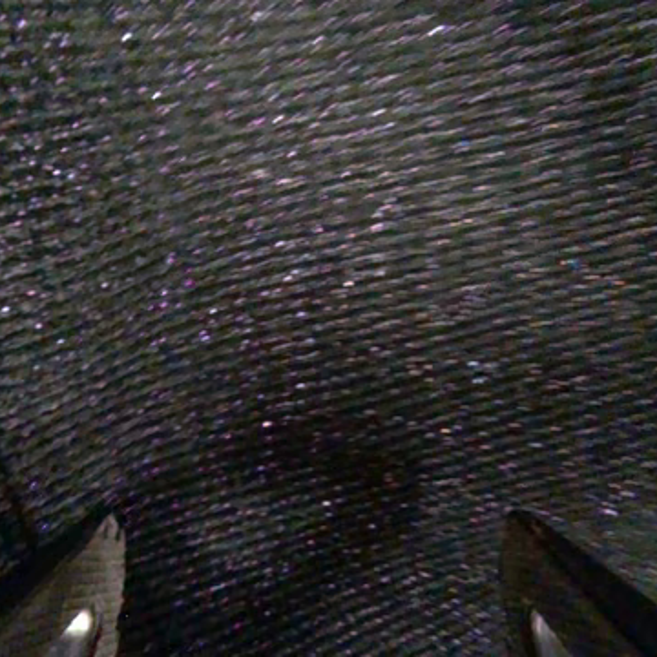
up or down, end-effector frame, gripper line to the black cloth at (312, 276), how far -> Offset is 3.1 cm up.
Tell me whether the jaws would still fall short of the black cloth once pushed 1.7 cm along their axis. Reply YES or NO. -> YES
